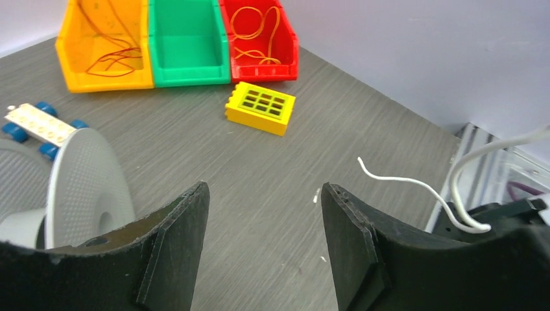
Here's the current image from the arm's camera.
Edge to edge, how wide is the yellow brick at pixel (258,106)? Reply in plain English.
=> From the image, the width of the yellow brick at pixel (258,106) is estimated at 6.8 centimetres.
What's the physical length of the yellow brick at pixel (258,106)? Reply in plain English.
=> Physically, the yellow brick at pixel (258,106) is about 10.1 centimetres in length.
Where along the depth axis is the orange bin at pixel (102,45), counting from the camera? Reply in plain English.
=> The image puts the orange bin at pixel (102,45) at a depth of 50.5 centimetres.
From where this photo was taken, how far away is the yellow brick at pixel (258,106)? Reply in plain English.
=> Looking through the camera, the yellow brick at pixel (258,106) is about 44.5 centimetres away.
